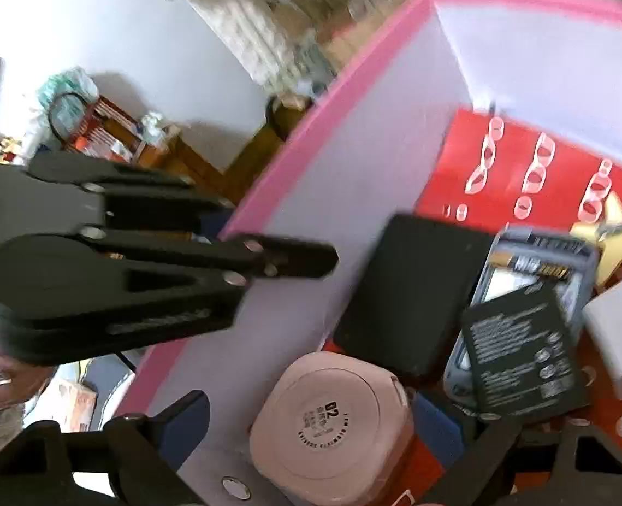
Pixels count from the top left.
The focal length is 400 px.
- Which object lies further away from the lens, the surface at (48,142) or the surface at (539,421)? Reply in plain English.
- Measured from the camera, the farther of the surface at (48,142) and the surface at (539,421) is the surface at (48,142).
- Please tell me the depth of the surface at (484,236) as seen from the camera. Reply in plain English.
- Seen from the camera, the surface at (484,236) lies at a depth of 201 millimeters.
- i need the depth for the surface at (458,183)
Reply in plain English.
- The surface at (458,183) appears at a camera distance of 237 millimeters.
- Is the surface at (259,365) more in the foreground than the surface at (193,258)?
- no
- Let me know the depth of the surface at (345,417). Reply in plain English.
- The distance from the camera to the surface at (345,417) is 175 millimeters.
